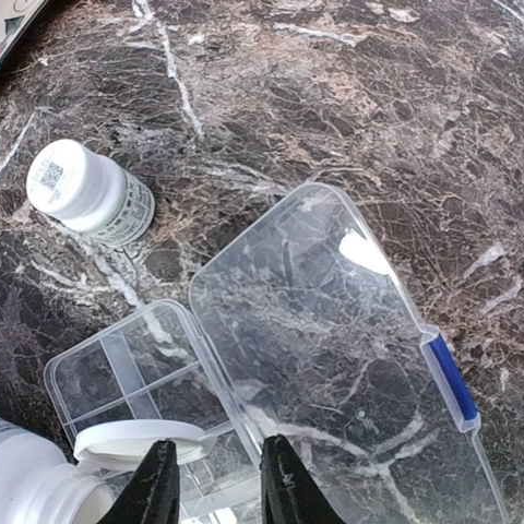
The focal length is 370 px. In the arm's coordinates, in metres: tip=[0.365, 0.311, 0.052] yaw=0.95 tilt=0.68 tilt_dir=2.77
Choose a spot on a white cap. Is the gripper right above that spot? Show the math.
White cap: pixel (137, 437)
Going straight down, the gripper lands at: (241, 423)
Gap right in the image: about -0.020 m
Gap up in the image: about 0.005 m (as if seen from straight overhead; perspective puts the point's pixel below the landing spot)
Image right, in the arm's axes = (cos(yaw), sin(yaw)) = (cos(0.95), sin(0.95)) = (0.582, 0.813)
Image up, in the arm's axes = (-sin(yaw), cos(yaw)) = (-0.813, 0.582)
Move = gap right * image right + gap up * image up = -0.020 * (0.582, 0.813) + 0.005 * (-0.813, 0.582) = (-0.016, -0.013) m
Target = tip + move = (0.365, 0.311) + (-0.016, -0.013) = (0.349, 0.298) m
Length of the move = sqrt((-0.016)^2 + (-0.013)^2) = 0.021 m
Lined up (within 0.02 m)? 0.021 >= 0.02, so no
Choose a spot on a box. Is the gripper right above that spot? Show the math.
Box: pixel (137, 372)
Going straight down, the gripper lands at: (241, 423)
Gap right in the image: about -0.041 m
Gap up in the image: about 0.018 m
Image right, in the arm's axes = (cos(yaw), sin(yaw)) = (cos(0.95), sin(0.95)) = (0.582, 0.813)
Image up, in the arm's axes = (-sin(yaw), cos(yaw)) = (-0.813, 0.582)
Move = gap right * image right + gap up * image up = -0.041 * (0.582, 0.813) + 0.018 * (-0.813, 0.582) = (-0.038, -0.023) m
Target = tip + move = (0.365, 0.311) + (-0.038, -0.023) = (0.327, 0.288) m
Length of the move = sqrt((-0.038)^2 + (-0.023)^2) = 0.044 m
Lined up (within 0.02 m)? 0.044 >= 0.02, so no
